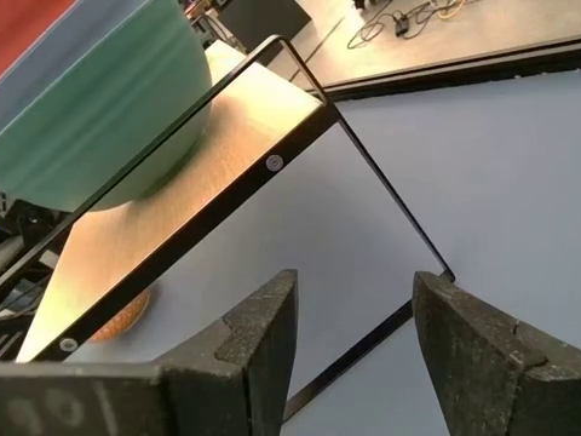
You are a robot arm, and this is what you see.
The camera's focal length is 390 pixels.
Operator: left/right + up/down from the gripper axis to the green bowl at (99,114)
Use centimeters.
Robot: 11.6 cm left and 3.8 cm up
Operator: What is the two-direction offset between the gripper axis and the light wooden board at (260,108)? Use centimeters.
Robot: 4.7 cm left and 3.7 cm up
Operator: Compute the depth of the light wooden board at (260,108) in camera coordinates. Use centimeters.
Robot: 22.7 cm
